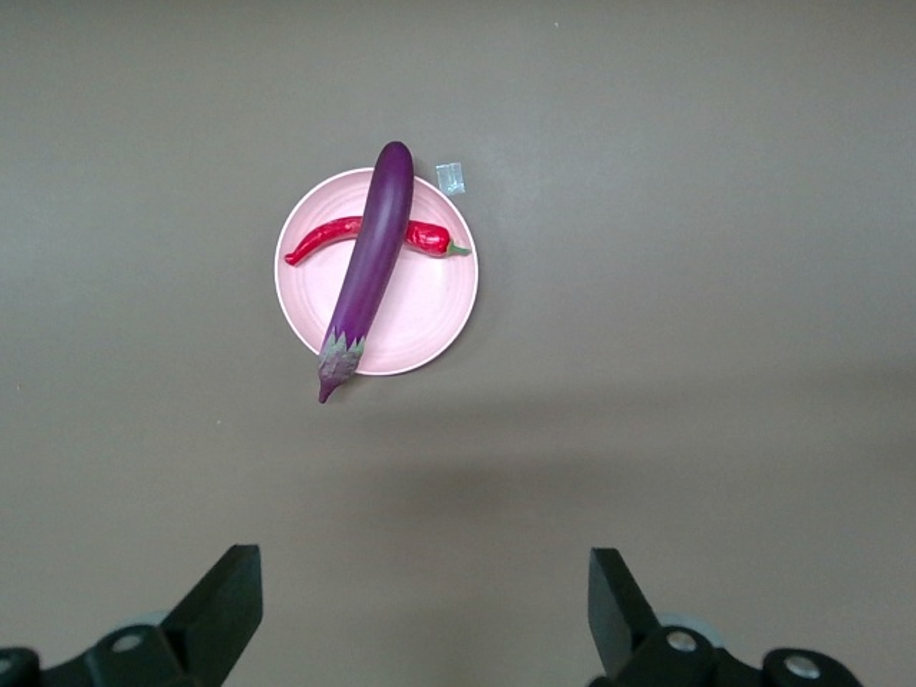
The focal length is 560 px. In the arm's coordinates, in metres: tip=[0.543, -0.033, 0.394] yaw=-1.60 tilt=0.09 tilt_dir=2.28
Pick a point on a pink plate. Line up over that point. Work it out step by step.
Pink plate: at (431, 294)
Where the gripper would land: (479, 351)
Offset right in the picture ≈ -0.047 m
Offset up in the picture ≈ 0.059 m
Picture right, in the arm's axes = (cos(yaw), sin(yaw)) = (cos(-1.60), sin(-1.60)) = (-0.029, -1.000)
Picture up, in the arm's axes = (-sin(yaw), cos(yaw)) = (1.000, -0.029)
Move = offset right * picture right + offset up * picture up = -0.047 * (-0.029, -1.000) + 0.059 * (1.000, -0.029) = (0.060, 0.045) m
New position = tip + move = (0.543, -0.033) + (0.060, 0.045) = (0.603, 0.012) m
Length of the move = sqrt(0.060^2 + 0.045^2) = 0.075 m
Lined up already (within 0.02 m)? 0.075 >= 0.02, so no
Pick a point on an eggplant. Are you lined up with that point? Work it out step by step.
Eggplant: at (390, 199)
Where the gripper would land: (479, 351)
Offset right in the picture ≈ -0.074 m
Offset up in the picture ≈ 0.145 m
Picture right, in the arm's axes = (cos(yaw), sin(yaw)) = (cos(-1.60), sin(-1.60)) = (-0.029, -1.000)
Picture up, in the arm's axes = (-sin(yaw), cos(yaw)) = (1.000, -0.029)
Move = offset right * picture right + offset up * picture up = -0.074 * (-0.029, -1.000) + 0.145 * (1.000, -0.029) = (0.147, 0.070) m
New position = tip + move = (0.543, -0.033) + (0.147, 0.070) = (0.690, 0.037) m
Length of the move = sqrt(0.147^2 + 0.070^2) = 0.163 m
Lined up (within 0.02 m)? 0.163 >= 0.02, so no
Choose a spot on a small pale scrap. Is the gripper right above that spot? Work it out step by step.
Small pale scrap: at (450, 175)
Where the gripper would land: (479, 351)
Offset right in the picture ≈ -0.026 m
Offset up in the picture ≈ 0.173 m
Picture right, in the arm's axes = (cos(yaw), sin(yaw)) = (cos(-1.60), sin(-1.60)) = (-0.029, -1.000)
Picture up, in the arm's axes = (-sin(yaw), cos(yaw)) = (1.000, -0.029)
Move = offset right * picture right + offset up * picture up = -0.026 * (-0.029, -1.000) + 0.173 * (1.000, -0.029) = (0.174, 0.021) m
New position = tip + move = (0.543, -0.033) + (0.174, 0.021) = (0.717, -0.012) m
Length of the move = sqrt(0.174^2 + 0.021^2) = 0.175 m
Lined up (within 0.02 m)? 0.175 >= 0.02, so no
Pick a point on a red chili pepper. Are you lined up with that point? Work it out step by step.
Red chili pepper: at (431, 239)
Where the gripper would land: (479, 351)
Offset right in the picture ≈ -0.043 m
Offset up in the picture ≈ 0.111 m
Picture right, in the arm's axes = (cos(yaw), sin(yaw)) = (cos(-1.60), sin(-1.60)) = (-0.029, -1.000)
Picture up, in the arm's axes = (-sin(yaw), cos(yaw)) = (1.000, -0.029)
Move = offset right * picture right + offset up * picture up = -0.043 * (-0.029, -1.000) + 0.111 * (1.000, -0.029) = (0.112, 0.040) m
New position = tip + move = (0.543, -0.033) + (0.112, 0.040) = (0.655, 0.007) m
Length of the move = sqrt(0.112^2 + 0.040^2) = 0.119 m
Lined up (within 0.02 m)? 0.119 >= 0.02, so no
